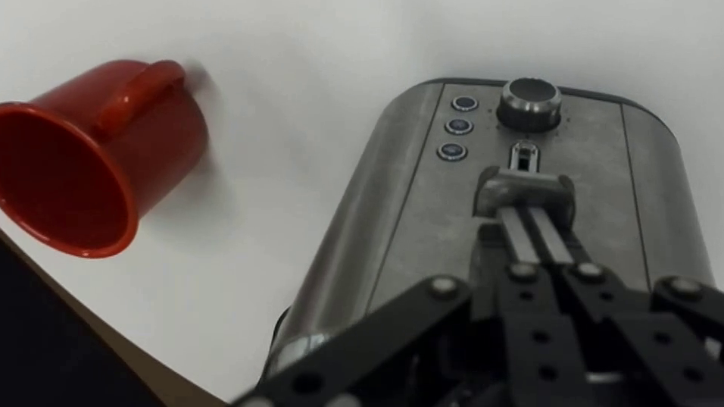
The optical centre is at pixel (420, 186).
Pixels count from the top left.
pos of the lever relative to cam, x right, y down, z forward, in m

(0.033, 0.001, 0.173)

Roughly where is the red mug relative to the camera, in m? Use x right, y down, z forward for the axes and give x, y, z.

(-0.142, -0.026, 0.298)

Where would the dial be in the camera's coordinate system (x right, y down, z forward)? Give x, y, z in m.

(0.046, -0.033, 0.230)

